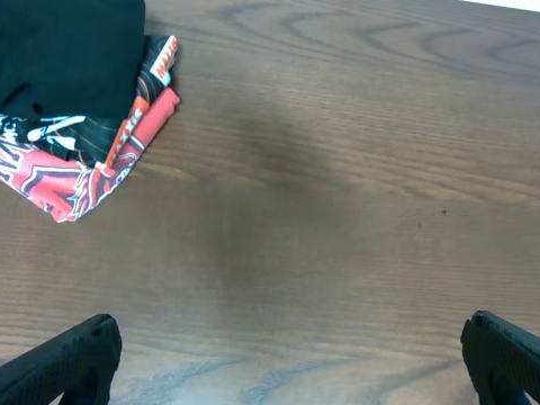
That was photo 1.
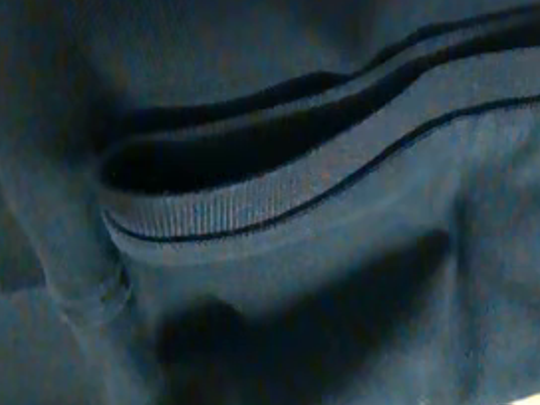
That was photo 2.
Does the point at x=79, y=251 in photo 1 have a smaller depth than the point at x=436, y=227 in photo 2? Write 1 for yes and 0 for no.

0

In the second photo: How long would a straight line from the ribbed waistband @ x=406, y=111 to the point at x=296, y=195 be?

1.2 in

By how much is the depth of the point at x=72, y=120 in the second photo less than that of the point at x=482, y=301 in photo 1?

9.7 in

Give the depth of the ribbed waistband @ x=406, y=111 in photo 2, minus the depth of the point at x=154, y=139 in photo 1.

-11.3 in

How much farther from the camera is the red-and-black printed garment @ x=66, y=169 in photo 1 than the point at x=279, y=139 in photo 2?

9.0 in

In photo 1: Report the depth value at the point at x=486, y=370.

3.2 in

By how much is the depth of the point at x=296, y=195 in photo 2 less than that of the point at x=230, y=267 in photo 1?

9.4 in

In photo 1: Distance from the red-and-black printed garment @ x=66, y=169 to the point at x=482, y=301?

18.0 in

